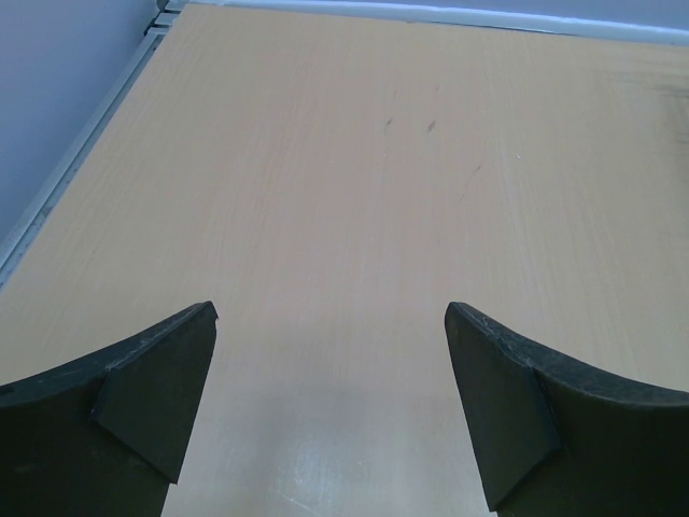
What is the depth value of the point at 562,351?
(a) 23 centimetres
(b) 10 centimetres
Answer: (a)
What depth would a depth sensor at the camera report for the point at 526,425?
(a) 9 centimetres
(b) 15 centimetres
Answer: (a)
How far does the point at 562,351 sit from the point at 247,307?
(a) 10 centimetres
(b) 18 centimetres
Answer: (b)
